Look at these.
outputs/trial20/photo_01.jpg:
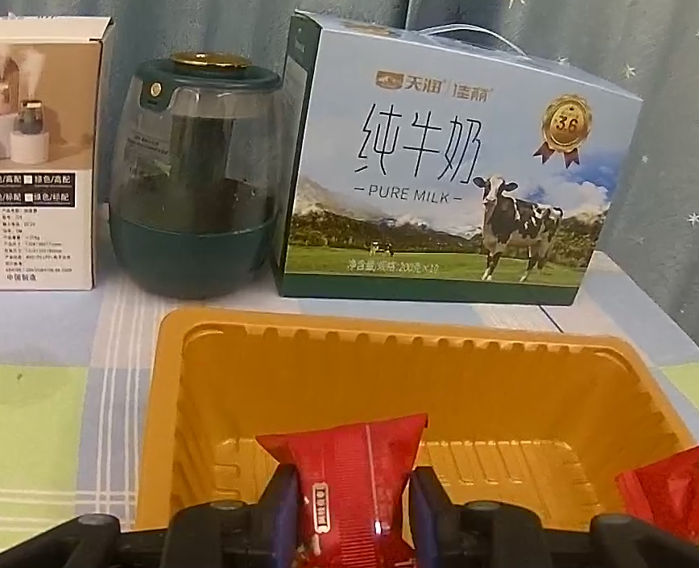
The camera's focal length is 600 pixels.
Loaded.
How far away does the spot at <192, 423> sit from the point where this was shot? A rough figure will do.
10 inches
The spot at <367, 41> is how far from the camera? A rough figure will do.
15 inches
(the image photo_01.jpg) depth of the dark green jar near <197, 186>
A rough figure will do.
15 inches
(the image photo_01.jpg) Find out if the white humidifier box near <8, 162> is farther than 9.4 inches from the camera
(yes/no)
yes
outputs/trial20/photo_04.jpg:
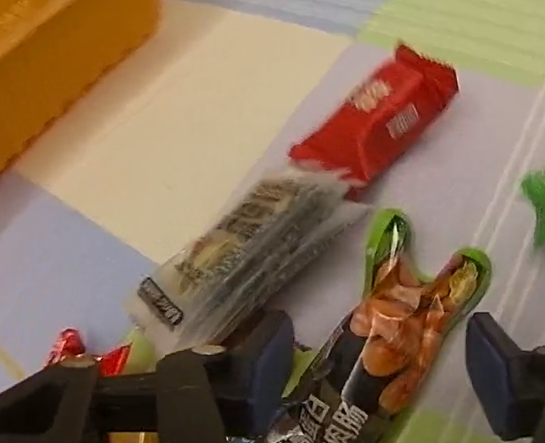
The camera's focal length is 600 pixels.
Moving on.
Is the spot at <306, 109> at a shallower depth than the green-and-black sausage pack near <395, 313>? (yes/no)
no
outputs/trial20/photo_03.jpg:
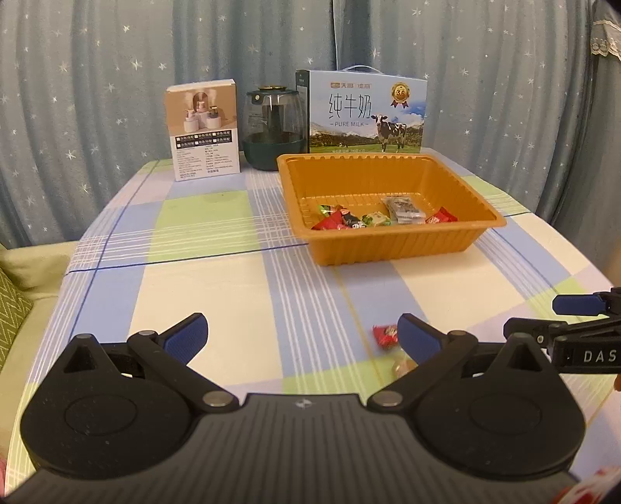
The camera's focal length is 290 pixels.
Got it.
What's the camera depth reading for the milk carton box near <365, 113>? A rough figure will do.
21 inches
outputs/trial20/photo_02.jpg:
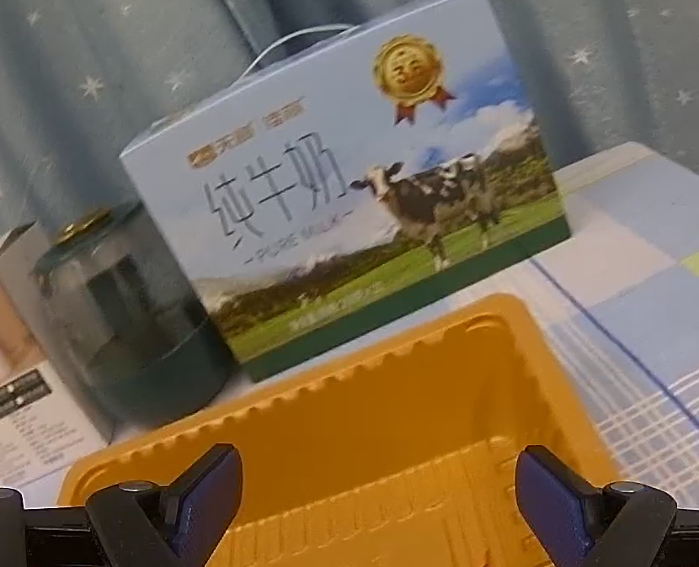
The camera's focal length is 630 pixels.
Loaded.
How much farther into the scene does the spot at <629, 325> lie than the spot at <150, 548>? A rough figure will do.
11 inches
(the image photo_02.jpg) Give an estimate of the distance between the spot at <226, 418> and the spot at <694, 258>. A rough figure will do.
12 inches
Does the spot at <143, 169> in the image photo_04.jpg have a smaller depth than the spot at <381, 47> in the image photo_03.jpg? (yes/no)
yes
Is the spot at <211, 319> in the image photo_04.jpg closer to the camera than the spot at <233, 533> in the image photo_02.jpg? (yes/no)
yes
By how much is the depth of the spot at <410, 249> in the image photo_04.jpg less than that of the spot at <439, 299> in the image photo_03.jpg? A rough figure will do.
3 inches
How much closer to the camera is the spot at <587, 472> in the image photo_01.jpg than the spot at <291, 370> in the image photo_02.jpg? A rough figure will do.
6 inches
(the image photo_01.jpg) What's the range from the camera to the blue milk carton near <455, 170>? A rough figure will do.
17 inches
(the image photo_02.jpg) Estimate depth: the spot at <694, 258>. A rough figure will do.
14 inches
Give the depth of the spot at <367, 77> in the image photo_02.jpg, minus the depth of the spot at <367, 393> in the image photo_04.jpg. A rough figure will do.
10 inches
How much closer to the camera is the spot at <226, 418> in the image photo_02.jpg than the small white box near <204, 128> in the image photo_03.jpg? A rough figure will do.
7 inches
